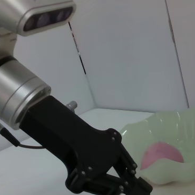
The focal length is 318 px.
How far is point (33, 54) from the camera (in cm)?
92.0
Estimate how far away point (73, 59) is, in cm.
98.4
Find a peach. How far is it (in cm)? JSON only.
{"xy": [161, 154], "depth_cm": 46.6}
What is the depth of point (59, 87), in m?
0.977
